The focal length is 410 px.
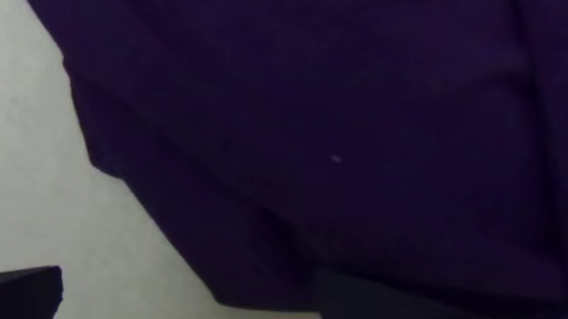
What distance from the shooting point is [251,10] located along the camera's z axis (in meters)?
0.122

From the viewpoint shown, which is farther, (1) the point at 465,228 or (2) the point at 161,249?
(2) the point at 161,249

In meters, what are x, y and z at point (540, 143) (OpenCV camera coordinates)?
(0.094, -0.007, 0.125)

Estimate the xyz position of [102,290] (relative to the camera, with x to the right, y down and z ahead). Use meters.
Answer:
(-0.076, 0.057, 0.156)

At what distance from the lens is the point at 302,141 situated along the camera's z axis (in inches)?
4.73

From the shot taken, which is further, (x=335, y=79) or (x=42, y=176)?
(x=42, y=176)

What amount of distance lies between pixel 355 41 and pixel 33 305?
11.3 cm

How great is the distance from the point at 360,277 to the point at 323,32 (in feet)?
0.232

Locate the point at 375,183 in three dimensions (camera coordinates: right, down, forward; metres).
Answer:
(0.028, 0.007, 0.122)

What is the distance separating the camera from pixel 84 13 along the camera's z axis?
127 mm

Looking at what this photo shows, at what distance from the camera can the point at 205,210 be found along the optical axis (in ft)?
0.432

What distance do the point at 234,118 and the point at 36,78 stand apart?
96 millimetres

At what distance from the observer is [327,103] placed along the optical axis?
0.397 feet

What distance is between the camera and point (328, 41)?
11.9cm

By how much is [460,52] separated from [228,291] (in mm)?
112

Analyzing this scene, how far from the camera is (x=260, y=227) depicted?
131 mm

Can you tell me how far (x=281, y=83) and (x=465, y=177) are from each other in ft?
0.224

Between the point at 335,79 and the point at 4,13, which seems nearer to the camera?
the point at 335,79

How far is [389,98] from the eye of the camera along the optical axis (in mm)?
121

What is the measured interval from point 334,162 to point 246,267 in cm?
4.6

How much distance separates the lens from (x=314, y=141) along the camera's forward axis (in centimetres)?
12.0
